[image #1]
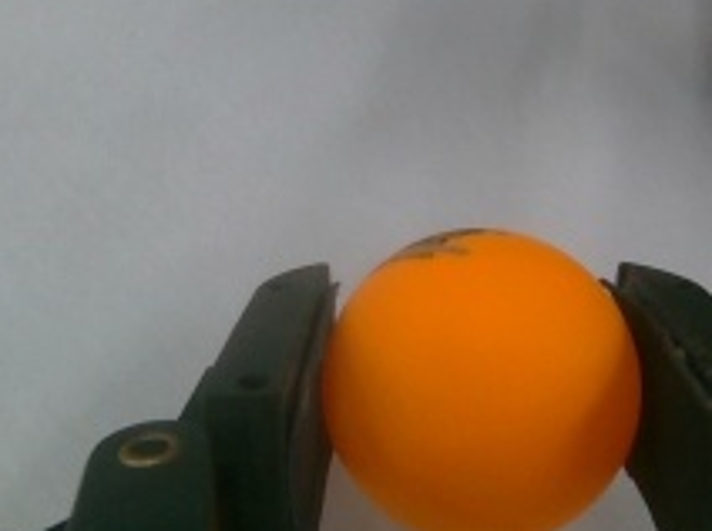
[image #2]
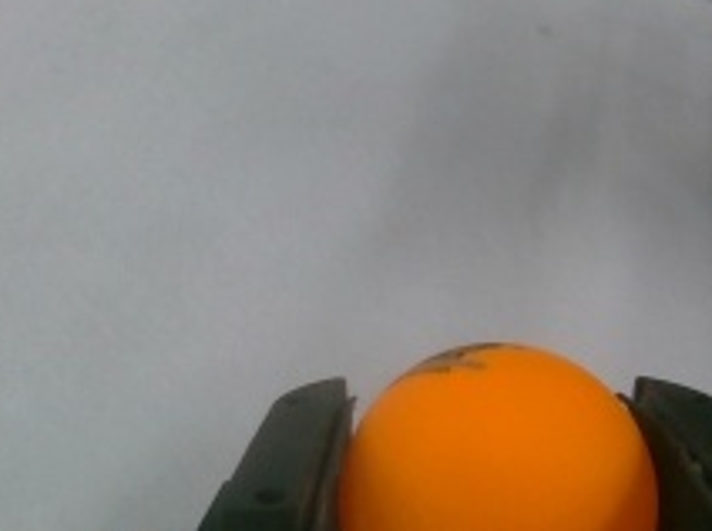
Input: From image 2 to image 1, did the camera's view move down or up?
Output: down
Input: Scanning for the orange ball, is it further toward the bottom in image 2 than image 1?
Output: yes
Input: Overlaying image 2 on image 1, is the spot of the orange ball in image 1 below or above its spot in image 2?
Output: above
